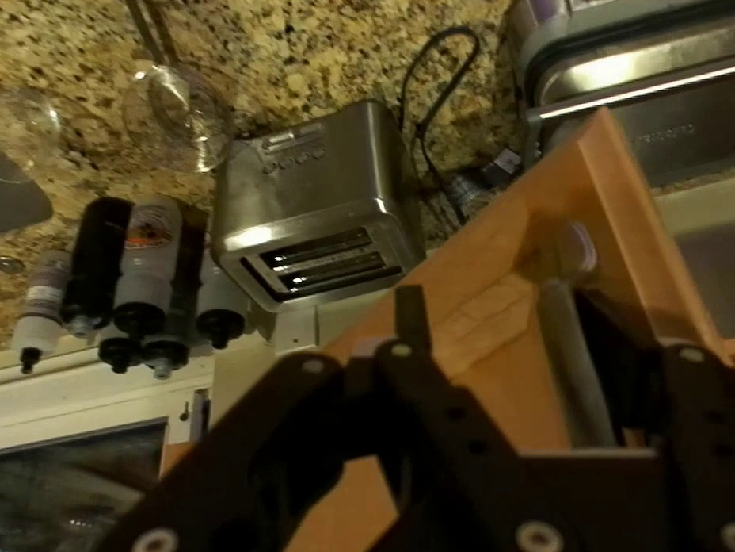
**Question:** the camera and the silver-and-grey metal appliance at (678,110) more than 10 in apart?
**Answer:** yes

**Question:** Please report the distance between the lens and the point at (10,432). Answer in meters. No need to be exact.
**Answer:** about 1.08 m

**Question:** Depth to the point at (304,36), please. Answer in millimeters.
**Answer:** about 723 mm

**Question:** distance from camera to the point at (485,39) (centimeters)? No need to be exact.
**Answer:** about 74 cm

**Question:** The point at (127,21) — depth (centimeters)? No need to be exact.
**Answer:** about 70 cm

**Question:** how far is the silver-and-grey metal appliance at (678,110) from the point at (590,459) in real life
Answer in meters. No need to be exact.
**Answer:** about 0.68 m

